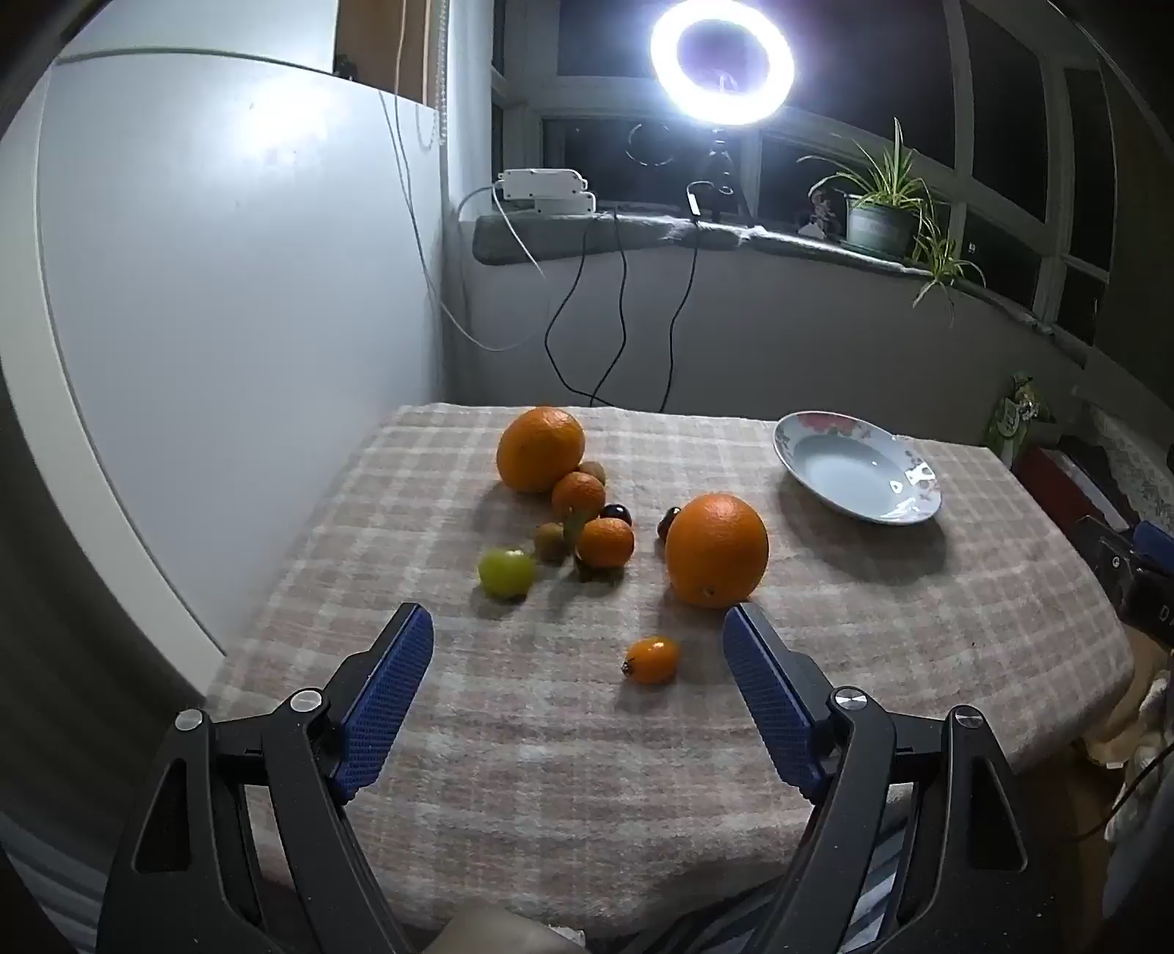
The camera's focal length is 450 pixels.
**Which of the small orange tomato and the white floral plate is at the greater distance from the camera? Tell me briefly.**
The white floral plate.

**How far off is the beige checked cloth from whoever took this picture? Roughly is fine. Tell me briefly.**
I'd say 178 mm.

**What is the distance between the beige checked cloth seen at (552,789) and the white floral plate seen at (853,465), measured point to point? Roughly is fine. Tell me briefly.**
It's about 394 mm.

**Estimate the distance from the camera to the big orange seen at (715,548). Roughly is fine. Tell me briefly.**
It's about 243 mm away.

**how wide would u say the green fruit seen at (503,571) is
Roughly is fine. Tell me briefly.**
I'd put it at 35 mm.

